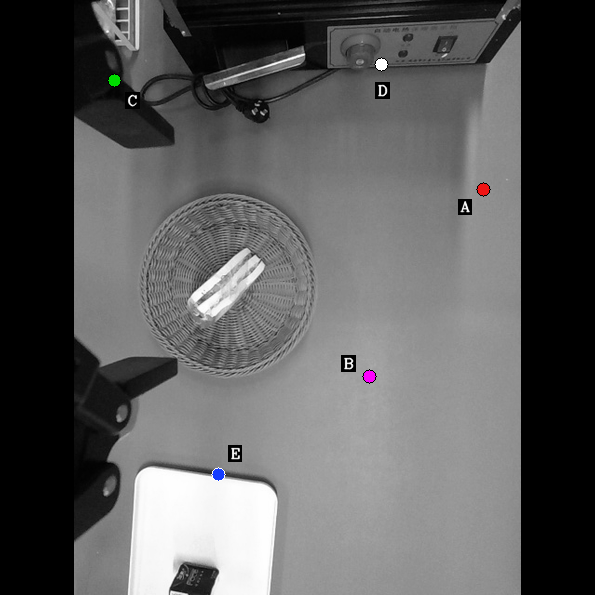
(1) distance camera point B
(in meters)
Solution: The camera is 0.618 m from point B.
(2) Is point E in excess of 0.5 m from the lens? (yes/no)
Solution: yes
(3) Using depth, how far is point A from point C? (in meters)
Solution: 0.618 m or so.
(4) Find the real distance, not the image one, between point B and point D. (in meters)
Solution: roughly 0.510 m
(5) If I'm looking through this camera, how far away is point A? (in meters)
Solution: It's 0.587 m away.
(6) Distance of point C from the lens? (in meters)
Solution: It's 0.101 m away.
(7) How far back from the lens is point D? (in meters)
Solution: Estimated at 0.575 m.
